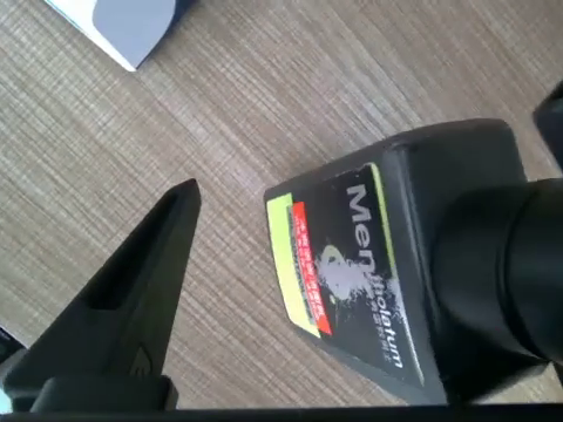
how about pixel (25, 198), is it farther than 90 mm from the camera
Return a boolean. True
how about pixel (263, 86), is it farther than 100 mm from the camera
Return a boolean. True
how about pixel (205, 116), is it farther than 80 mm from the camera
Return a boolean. True
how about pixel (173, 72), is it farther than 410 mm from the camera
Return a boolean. False
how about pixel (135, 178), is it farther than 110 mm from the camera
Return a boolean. True
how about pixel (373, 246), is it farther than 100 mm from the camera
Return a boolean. False
